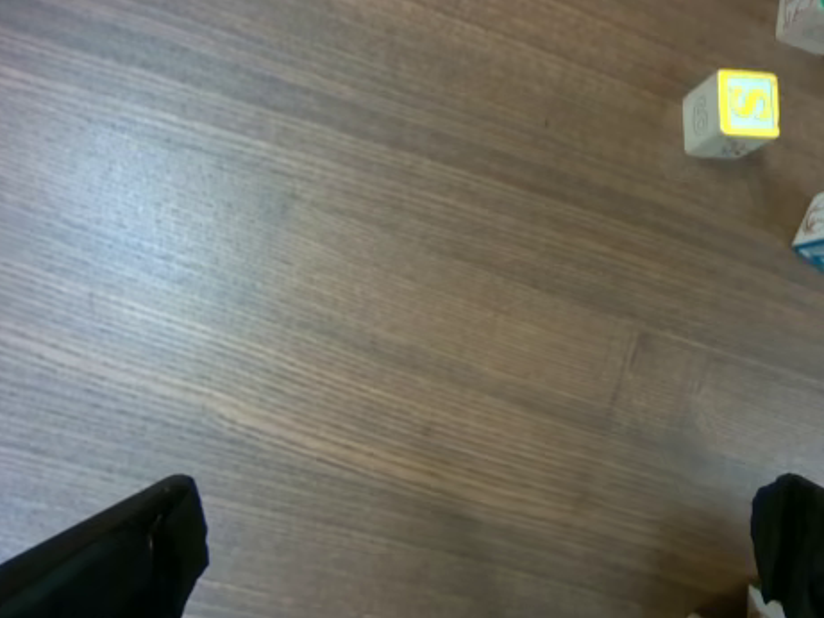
Input: Give the depth of the yellow-faced cube at 731,100 relative to the camera.
(A) 15.3 centimeters
(B) 25.2 centimeters
Output: B
Input: Determine the physical width of the yellow-faced cube at 731,100.
(A) 14.3 centimeters
(B) 4.1 centimeters
(C) 26.6 centimeters
(D) 7.7 centimeters
Output: B
